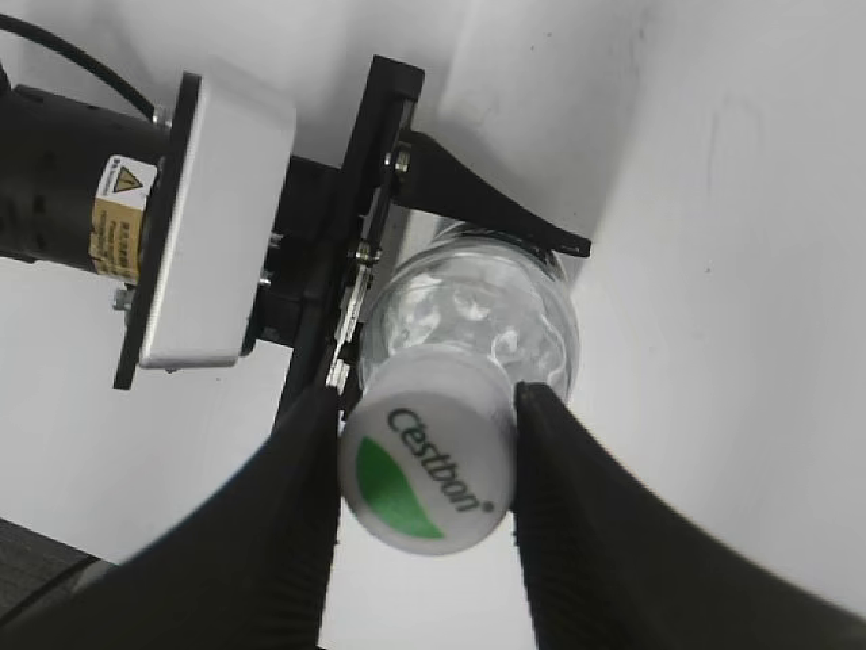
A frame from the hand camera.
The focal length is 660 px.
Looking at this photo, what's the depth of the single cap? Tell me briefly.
The camera is 0.115 metres from the single cap.
